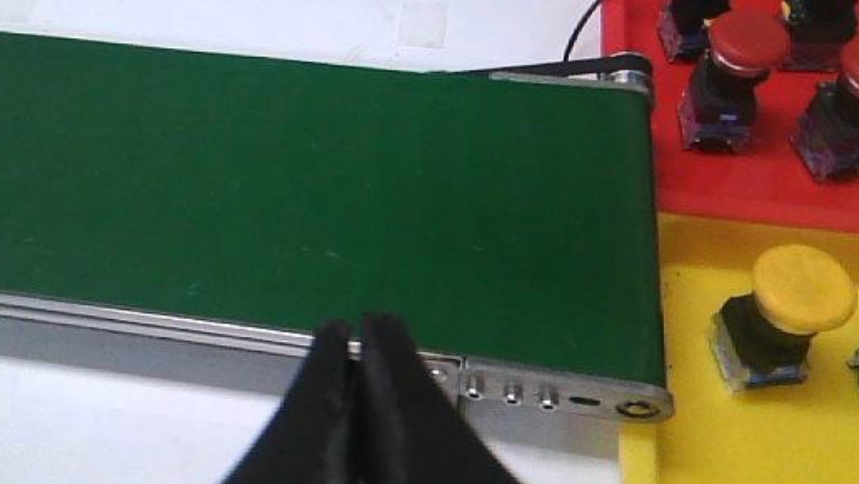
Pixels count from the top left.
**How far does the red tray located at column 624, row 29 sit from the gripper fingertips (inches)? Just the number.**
16

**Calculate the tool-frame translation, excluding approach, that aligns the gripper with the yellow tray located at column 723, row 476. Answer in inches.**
6 right and 7 down

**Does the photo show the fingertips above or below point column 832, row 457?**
above

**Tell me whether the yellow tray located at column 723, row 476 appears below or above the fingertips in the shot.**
below

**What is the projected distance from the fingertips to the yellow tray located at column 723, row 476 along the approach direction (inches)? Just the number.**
7

